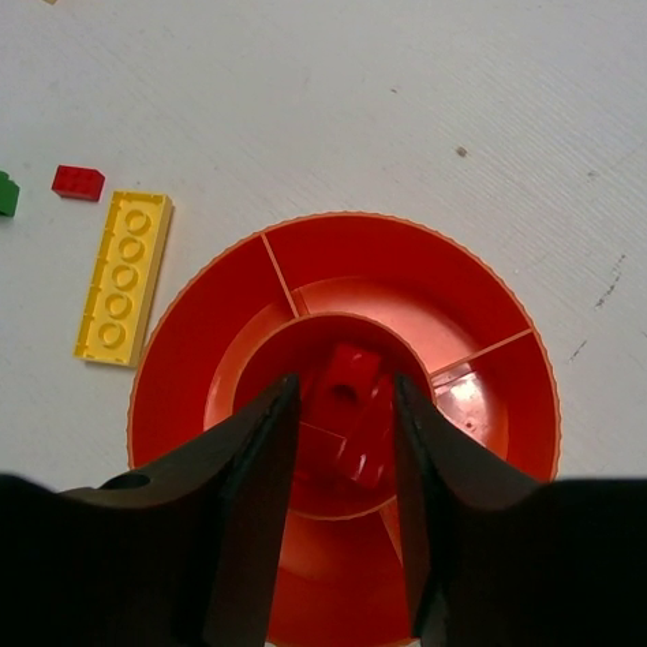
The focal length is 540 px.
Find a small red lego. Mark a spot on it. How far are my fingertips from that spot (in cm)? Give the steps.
Where the fingertips would meet: pixel (344, 387), depth ≈ 14.9 cm
Small red lego: pixel (74, 182), depth ≈ 30.2 cm
Forward = object depth - fingertip depth = 30.2 - 14.9 = 15.3 cm
Right of the fingertips ≈ -16.1 cm
Down from the fingertips ≈ -9.9 cm
Total distance = √(forward² + right² + down²) = √(15.3² + (-16.1)² + (-9.9)²) = 24.3 cm
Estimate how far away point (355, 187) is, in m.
0.302
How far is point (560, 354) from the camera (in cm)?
27.7
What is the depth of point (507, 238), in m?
0.291
